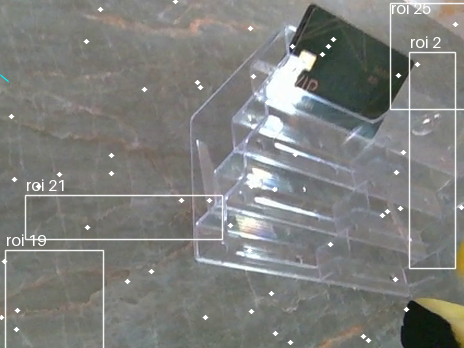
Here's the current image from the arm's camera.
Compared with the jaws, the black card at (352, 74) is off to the right.
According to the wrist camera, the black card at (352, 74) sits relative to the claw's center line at 0.010 metres up.
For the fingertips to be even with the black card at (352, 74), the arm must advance 0.181 metres.
